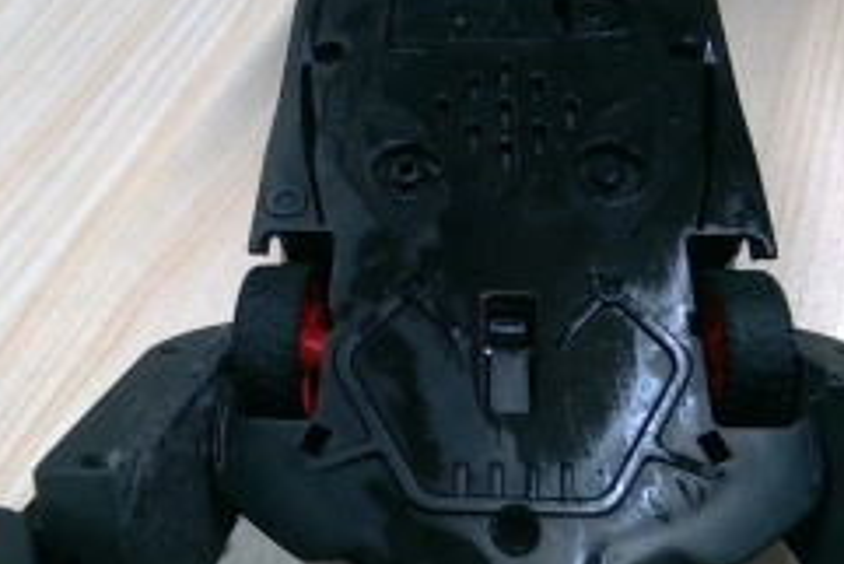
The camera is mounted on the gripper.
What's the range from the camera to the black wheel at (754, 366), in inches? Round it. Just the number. 3
